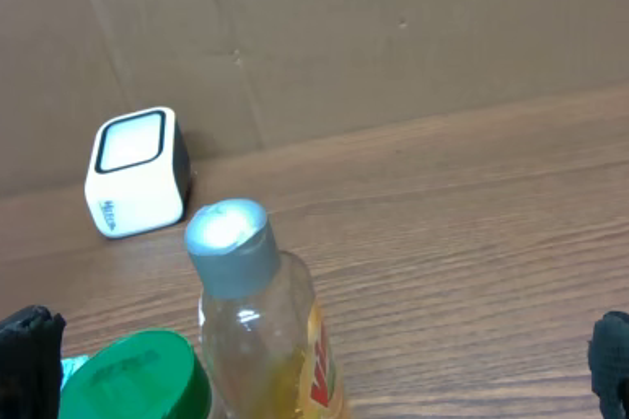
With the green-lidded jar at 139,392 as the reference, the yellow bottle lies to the right in the picture.
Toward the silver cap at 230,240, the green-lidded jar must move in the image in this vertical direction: up.
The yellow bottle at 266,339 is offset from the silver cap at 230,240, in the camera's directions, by 11mm to the right, 38mm down and 10mm forward.
